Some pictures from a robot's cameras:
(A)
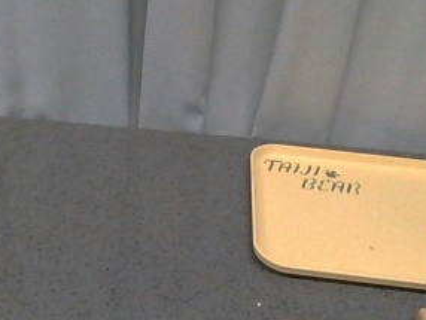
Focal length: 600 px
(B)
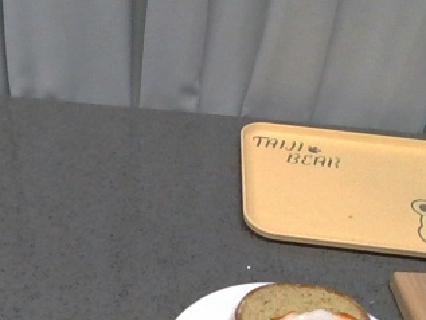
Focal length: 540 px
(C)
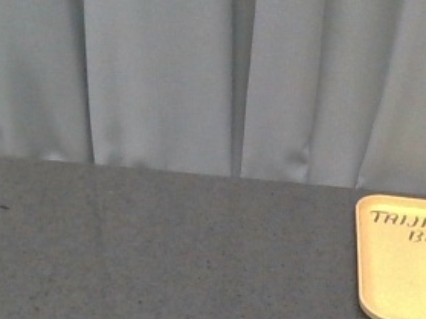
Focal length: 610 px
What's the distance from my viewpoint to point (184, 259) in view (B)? about 0.505m
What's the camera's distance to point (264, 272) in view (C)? about 0.584m
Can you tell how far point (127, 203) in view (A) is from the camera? about 0.610m
